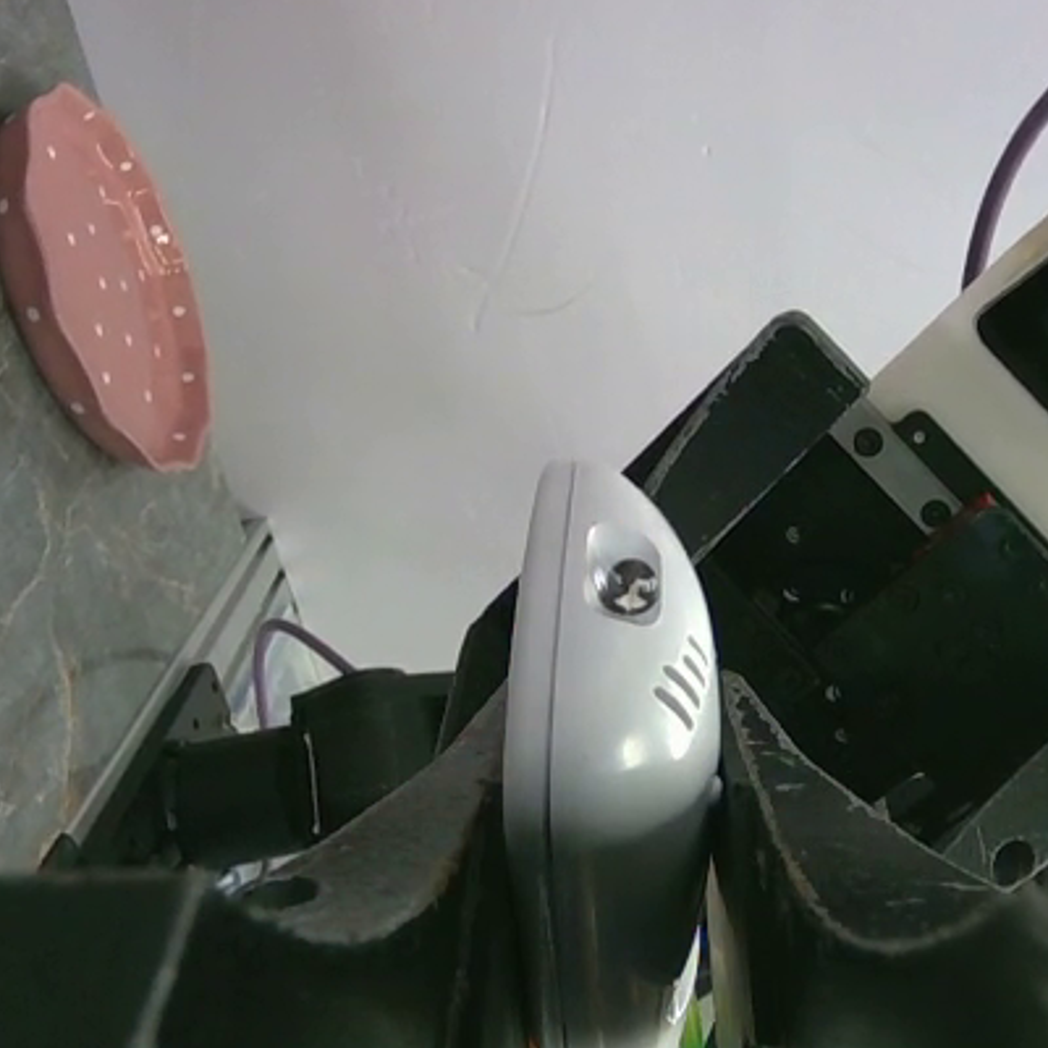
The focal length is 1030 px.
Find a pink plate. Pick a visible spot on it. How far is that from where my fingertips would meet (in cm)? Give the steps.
Where the fingertips would meet: pixel (623, 697), depth ~ 14.9 cm
Pink plate: pixel (103, 299), depth ~ 52.8 cm
Forward = object depth - fingertip depth = 52.8 - 14.9 = 37.9 cm
Right of the fingertips ~ -27.5 cm
Down from the fingertips ~ -15.6 cm
Straight-line distance = sqrt(forward**2 + right**2 + down**2) = sqrt(37.9**2 + (-27.5)**2 + (-15.6)**2) = 49.4 cm
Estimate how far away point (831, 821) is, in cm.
9.1
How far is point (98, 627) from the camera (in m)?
0.47
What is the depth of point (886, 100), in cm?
70.2
